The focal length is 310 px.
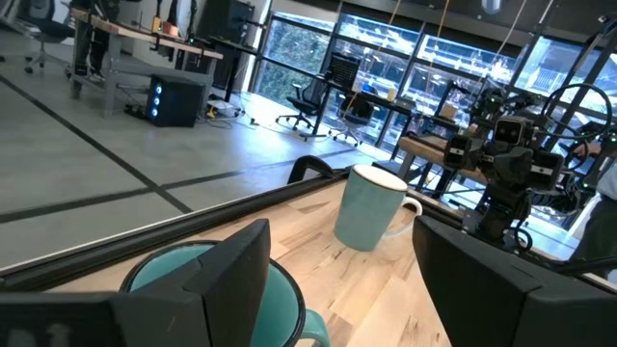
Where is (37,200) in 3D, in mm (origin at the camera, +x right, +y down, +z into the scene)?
(-1422, 118, 1600)

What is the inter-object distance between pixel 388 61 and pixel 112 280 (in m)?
4.709

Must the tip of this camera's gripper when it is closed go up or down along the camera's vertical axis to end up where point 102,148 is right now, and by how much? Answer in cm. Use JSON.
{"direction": "up", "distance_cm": 23.3}

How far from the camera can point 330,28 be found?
478.5 cm

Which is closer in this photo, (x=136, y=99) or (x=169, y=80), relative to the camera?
(x=169, y=80)

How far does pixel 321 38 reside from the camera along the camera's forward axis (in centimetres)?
485.1

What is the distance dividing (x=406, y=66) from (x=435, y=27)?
23.32 inches

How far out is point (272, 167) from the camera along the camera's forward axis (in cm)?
313.7

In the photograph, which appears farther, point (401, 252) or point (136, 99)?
point (136, 99)

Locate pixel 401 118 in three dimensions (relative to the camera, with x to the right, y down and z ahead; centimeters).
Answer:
(126.3, -83.1, 438.1)

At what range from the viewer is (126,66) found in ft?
9.348

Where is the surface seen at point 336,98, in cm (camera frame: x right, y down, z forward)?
(39.5, -121.9, 485.6)

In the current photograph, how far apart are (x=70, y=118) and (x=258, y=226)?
3329 millimetres

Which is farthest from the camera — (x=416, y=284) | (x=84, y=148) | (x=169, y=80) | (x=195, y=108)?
(x=195, y=108)

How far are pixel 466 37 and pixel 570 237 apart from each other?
8.803ft

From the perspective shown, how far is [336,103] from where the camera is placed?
191.60 inches

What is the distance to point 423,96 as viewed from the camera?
4.313m

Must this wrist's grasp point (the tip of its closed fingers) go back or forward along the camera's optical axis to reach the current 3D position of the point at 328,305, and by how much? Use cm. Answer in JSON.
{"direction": "forward", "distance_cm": 25.5}

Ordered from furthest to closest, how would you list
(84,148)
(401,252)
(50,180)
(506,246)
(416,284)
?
(84,148), (50,180), (506,246), (401,252), (416,284)

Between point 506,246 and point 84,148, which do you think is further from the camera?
point 84,148

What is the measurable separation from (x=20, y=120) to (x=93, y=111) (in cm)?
68.3

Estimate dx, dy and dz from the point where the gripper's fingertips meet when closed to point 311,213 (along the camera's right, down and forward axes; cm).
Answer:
(-0.9, 4.8, 46.6)

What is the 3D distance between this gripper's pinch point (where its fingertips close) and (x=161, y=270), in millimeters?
154

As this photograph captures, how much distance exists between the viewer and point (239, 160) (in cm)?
302.3

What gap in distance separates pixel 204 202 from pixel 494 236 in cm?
181.8

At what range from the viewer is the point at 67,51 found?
3.637 metres

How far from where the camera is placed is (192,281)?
6.3 centimetres
